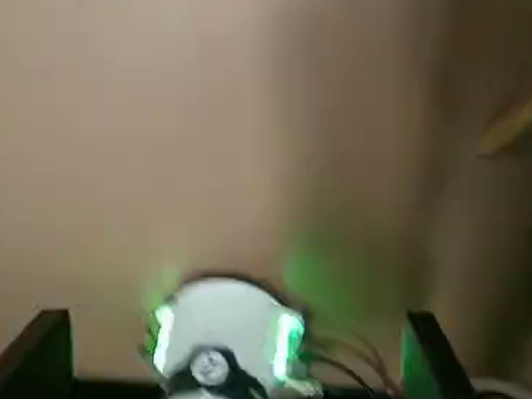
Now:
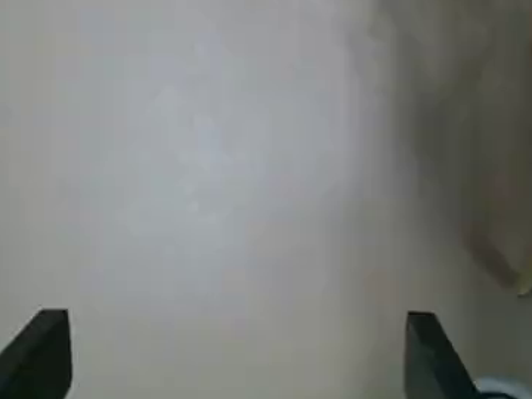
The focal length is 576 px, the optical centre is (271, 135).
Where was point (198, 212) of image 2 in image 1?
[115, 26]
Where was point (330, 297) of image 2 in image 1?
[268, 134]
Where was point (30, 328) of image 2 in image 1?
on the gripper
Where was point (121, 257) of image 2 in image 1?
[29, 69]
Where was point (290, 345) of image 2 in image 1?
[221, 176]
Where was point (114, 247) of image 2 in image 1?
[19, 57]
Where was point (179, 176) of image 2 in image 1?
out of view
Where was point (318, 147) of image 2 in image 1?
out of view
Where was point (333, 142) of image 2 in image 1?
out of view
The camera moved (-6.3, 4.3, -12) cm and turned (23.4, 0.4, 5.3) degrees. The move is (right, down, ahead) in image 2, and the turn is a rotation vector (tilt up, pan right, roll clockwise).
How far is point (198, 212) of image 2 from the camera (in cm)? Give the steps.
Match in image 1: (115, 26)
Lens distortion: small
With the camera's turn undone = (115, 26) rotated by (-23.4, -0.4, -5.3) degrees = (110, 280)
Disparity in x = 110 - 198 = -88 px
Pixels from centre = 110 - 271 = -161 px
Depth = (focal length * move right - pixels from centre * move ahead) / disparity = (576 * (-6.3) - (-161) * (-12)) / (-88) = (-3628.8 - 1932) / (-88) = -5560.8 / (-88) = 63.2 cm
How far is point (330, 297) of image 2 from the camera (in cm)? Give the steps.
Match in image 1: (268, 134)
Lens distortion: small
With the camera's turn undone = (268, 134) rotated by (-23.4, -0.4, -5.3) degrees = (275, 383)
Disparity in y = 383 - 297 = 86 px
Pixels from centre = 383 - 135 = 248 px
Depth = (focal length * move down - pixels from centre * move ahead) / disparity = (576 * 4.3 - 248 * (-12)) / 86 = (2476.8 - (-2976)) / 86 = 5452.8 / 86 = 63.4 cm
